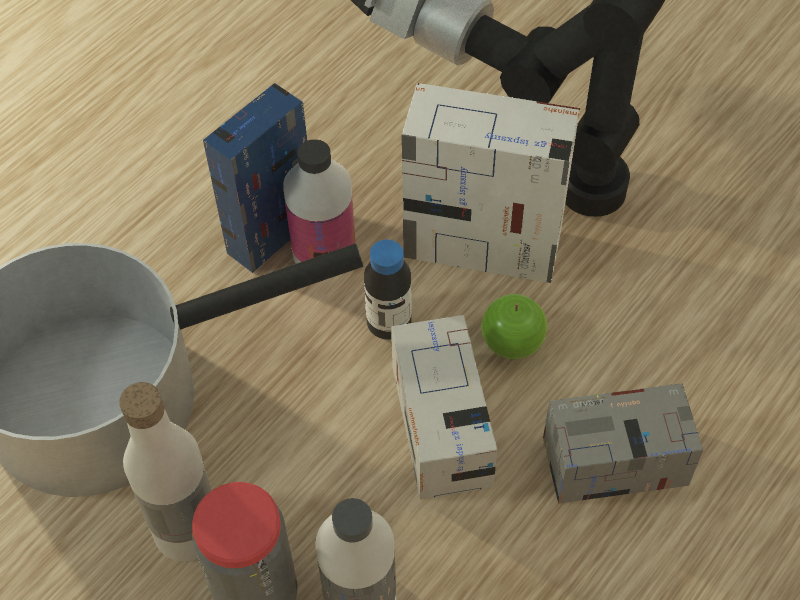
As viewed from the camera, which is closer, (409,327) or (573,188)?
(409,327)

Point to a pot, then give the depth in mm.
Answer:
[99, 348], 1220 mm

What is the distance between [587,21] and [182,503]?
0.532 m

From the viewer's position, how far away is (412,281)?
4.146 ft

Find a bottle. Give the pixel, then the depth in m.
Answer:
(318, 203), 1.177 m

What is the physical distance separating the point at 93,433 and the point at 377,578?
0.265 metres

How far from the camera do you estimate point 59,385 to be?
1198mm

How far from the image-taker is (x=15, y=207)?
1.321 metres

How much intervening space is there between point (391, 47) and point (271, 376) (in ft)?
1.457

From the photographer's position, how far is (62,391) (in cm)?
119.4

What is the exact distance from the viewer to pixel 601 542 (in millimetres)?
1108

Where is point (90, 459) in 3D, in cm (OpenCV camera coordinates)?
(-26.2, 13.5, 108.1)

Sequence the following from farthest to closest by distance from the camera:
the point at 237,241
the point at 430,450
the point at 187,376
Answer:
the point at 237,241 → the point at 187,376 → the point at 430,450

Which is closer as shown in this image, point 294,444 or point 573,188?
point 294,444

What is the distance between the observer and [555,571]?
1094 mm

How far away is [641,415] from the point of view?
1098 mm

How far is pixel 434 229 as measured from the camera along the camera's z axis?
1.229m

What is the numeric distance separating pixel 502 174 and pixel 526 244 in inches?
4.00

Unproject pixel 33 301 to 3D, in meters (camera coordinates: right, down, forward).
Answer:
(-0.343, 0.001, 1.194)
